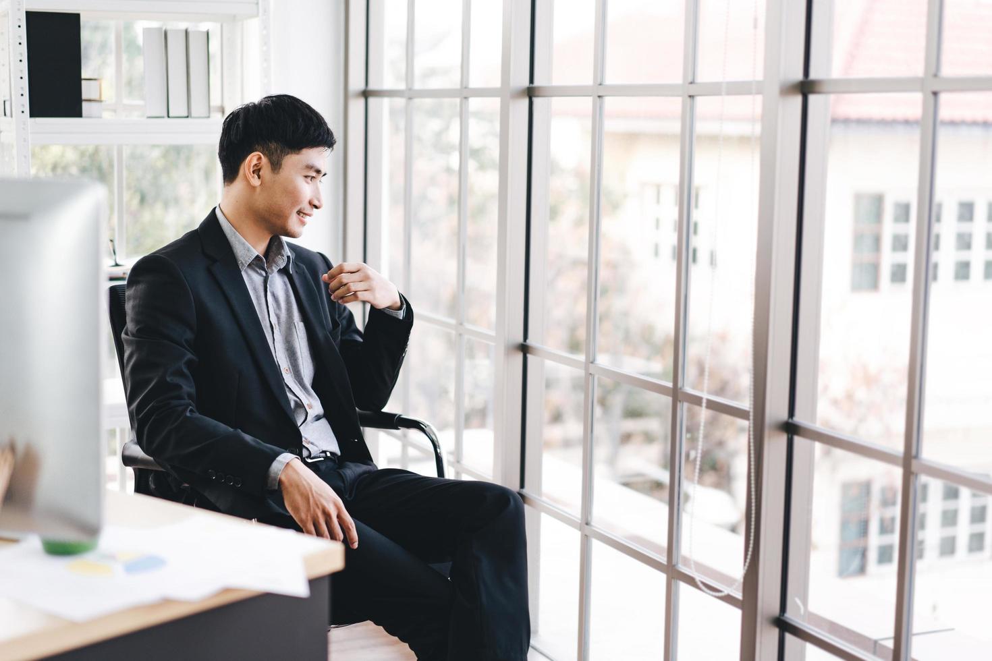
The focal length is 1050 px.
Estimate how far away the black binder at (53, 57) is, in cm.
309.8
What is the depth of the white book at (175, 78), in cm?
335.2
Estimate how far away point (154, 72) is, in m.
3.322
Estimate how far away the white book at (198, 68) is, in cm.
338.3
